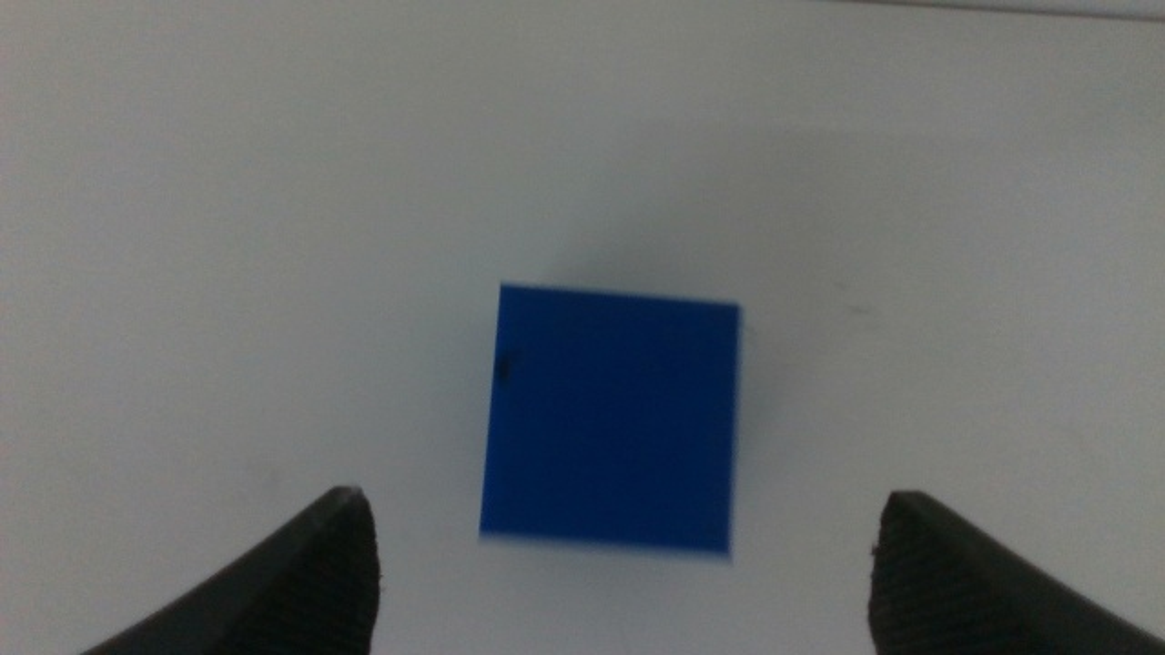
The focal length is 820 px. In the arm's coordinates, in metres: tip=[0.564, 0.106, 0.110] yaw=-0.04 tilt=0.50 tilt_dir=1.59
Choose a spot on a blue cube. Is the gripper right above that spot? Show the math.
Blue cube: at (612, 406)
Where the gripper would land: (624, 518)
Gap right in the image ≈ -0.002 m
Gap up in the image ≈ 0.022 m
Image right, in the arm's axes = (cos(yaw), sin(yaw)) = (cos(-0.04), sin(-0.04)) = (0.999, -0.040)
Image up, in the arm's axes = (-sin(yaw), cos(yaw)) = (0.040, 0.999)
Move = gap right × image right + gap up × image up = -0.002 × (0.999, -0.040) + 0.022 × (0.040, 0.999) = (-0.001, 0.022) m
Goal = tip + move = (0.564, 0.106) + (-0.001, 0.022) = (0.563, 0.128) m
Distance to move = √((-0.001)² + 0.022²) = 0.022 m
Lined up (within 0.02 m)? 0.022 ≥ 0.02, so no
